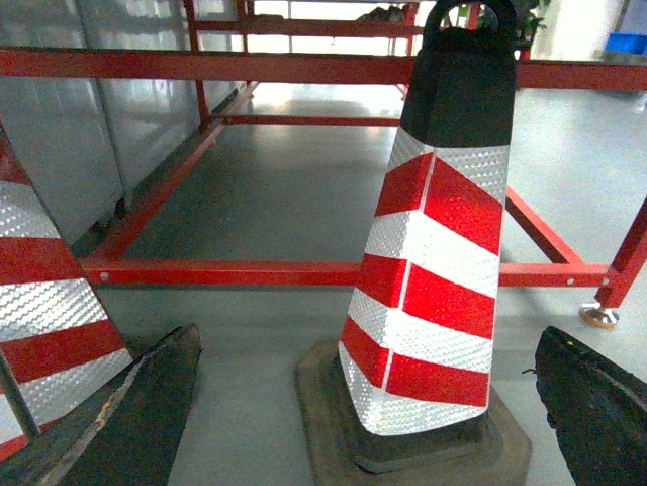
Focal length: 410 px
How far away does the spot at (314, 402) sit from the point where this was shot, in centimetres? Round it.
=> 73
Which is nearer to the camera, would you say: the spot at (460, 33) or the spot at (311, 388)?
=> spot at (460, 33)
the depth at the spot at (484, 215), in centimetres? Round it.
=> 48
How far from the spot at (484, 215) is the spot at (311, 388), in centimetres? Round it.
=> 46
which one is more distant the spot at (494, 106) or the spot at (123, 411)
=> spot at (494, 106)
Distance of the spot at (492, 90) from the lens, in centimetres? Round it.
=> 42
